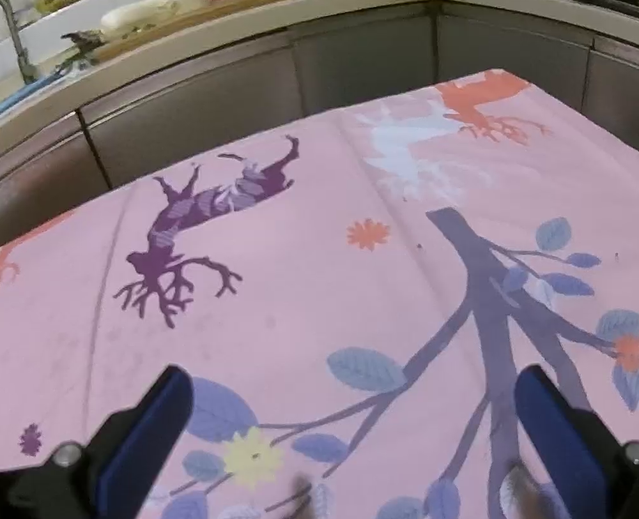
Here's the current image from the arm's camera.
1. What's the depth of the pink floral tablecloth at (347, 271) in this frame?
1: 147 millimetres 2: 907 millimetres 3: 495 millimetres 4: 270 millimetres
4
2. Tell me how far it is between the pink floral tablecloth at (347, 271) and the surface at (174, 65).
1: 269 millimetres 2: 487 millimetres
2
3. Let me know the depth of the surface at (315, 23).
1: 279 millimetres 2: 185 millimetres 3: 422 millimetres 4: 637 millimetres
4
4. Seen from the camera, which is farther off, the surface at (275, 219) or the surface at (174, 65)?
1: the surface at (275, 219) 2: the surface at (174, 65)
2
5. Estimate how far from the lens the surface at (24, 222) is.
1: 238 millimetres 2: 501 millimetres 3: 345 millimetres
2
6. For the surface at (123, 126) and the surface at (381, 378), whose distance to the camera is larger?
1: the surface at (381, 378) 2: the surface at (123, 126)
2
